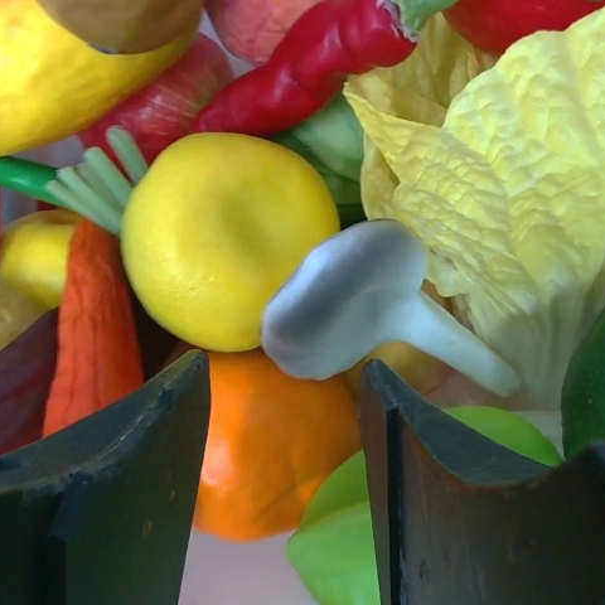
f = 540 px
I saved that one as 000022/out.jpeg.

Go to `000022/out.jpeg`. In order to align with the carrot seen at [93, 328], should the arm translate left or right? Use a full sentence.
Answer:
Compared with the jaws, the carrot seen at [93, 328] is off to the left.
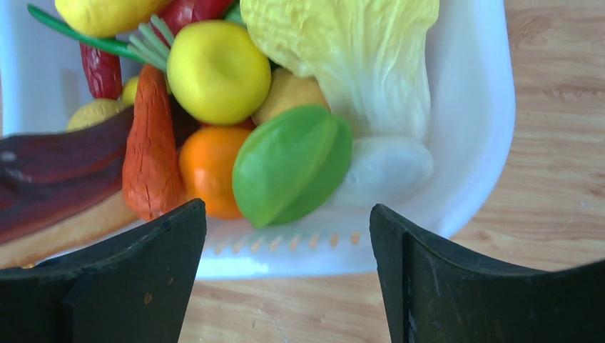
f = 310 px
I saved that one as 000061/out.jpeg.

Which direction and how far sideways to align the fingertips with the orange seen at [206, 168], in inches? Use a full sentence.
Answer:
The side-to-side move that centers the gripper on the orange seen at [206, 168] is 2.5 inches left.
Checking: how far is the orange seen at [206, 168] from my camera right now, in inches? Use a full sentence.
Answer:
The orange seen at [206, 168] is at a depth of 8.9 inches.
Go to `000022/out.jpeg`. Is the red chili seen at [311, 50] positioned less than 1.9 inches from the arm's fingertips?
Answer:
No.
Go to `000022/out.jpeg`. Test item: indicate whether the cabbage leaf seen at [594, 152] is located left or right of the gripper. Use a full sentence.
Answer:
Horizontally, the cabbage leaf seen at [594, 152] is offset from the gripper to the right.
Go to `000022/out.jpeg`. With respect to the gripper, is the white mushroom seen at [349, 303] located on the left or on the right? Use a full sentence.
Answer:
Aligning the TCP with the white mushroom seen at [349, 303] requires a shift to the right.
